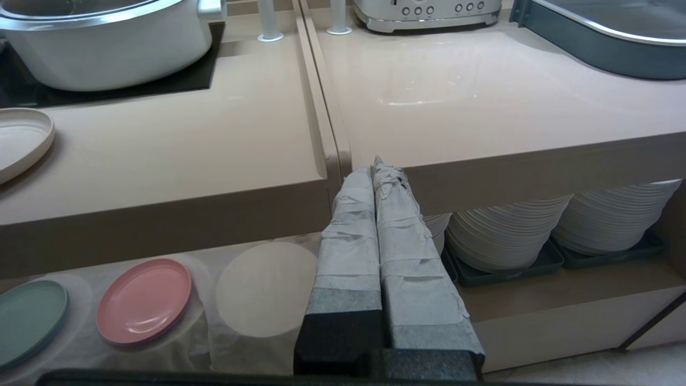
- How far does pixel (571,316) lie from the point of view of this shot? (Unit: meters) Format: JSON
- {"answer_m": 0.811}
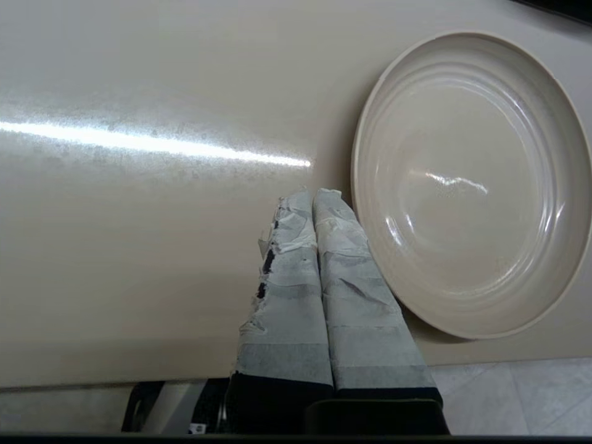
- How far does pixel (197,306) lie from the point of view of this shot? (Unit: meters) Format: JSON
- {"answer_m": 0.213}
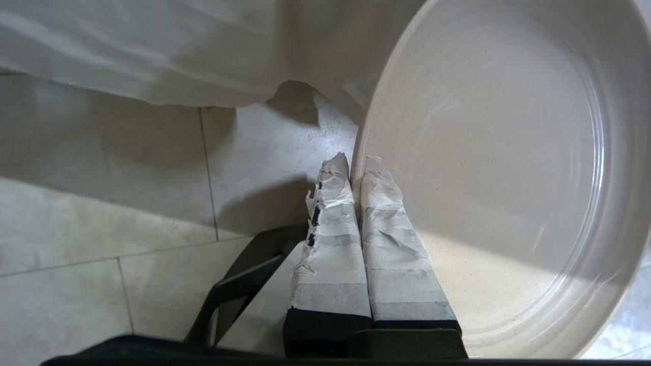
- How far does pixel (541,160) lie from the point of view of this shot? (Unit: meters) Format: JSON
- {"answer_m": 0.187}
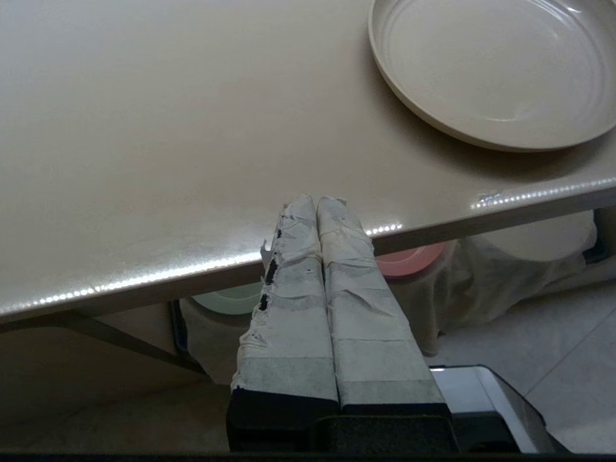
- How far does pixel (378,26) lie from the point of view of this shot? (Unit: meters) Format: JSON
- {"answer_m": 0.320}
